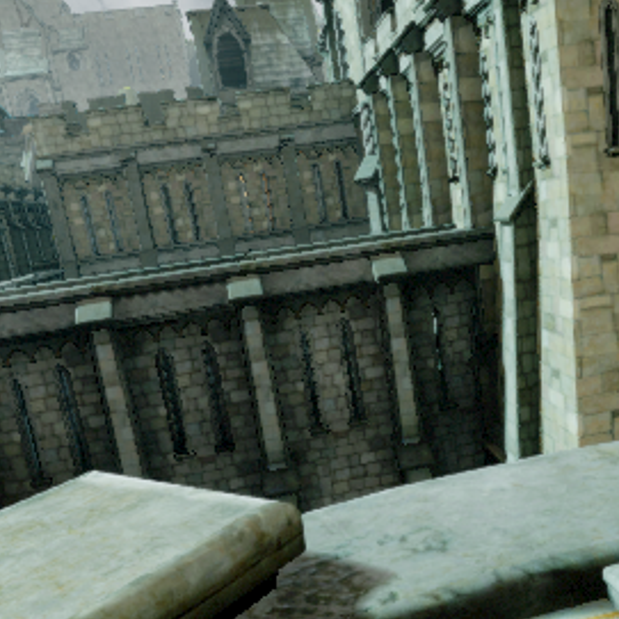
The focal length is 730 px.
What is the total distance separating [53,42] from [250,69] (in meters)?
42.5

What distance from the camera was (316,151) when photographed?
32056 millimetres

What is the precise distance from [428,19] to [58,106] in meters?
38.1

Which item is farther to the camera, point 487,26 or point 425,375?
point 425,375

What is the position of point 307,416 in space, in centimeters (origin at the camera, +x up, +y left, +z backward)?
(-262, 1, -1741)

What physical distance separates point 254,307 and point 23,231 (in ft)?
95.9

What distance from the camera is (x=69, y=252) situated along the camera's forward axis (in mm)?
31494

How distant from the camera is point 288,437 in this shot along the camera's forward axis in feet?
57.2

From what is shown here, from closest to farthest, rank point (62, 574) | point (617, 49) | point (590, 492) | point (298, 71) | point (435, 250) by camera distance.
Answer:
point (62, 574) → point (590, 492) → point (617, 49) → point (435, 250) → point (298, 71)

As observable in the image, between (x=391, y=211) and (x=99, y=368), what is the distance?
14033mm

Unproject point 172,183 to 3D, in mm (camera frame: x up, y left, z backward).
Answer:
(5077, 5543, -31770)

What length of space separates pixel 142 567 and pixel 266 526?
1.12ft

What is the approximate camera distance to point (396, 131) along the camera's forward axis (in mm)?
23438

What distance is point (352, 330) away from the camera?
56.6 feet

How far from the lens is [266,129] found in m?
31.4

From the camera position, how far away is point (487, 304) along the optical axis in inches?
681

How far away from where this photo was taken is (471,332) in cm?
1750

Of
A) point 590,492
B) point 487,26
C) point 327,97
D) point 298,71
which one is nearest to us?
point 590,492

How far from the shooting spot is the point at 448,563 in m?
2.02

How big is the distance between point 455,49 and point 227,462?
10.8 metres

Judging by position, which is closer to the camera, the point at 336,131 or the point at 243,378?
the point at 243,378

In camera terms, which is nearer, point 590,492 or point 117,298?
point 590,492

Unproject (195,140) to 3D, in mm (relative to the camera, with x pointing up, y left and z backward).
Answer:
(6768, 4513, -31313)
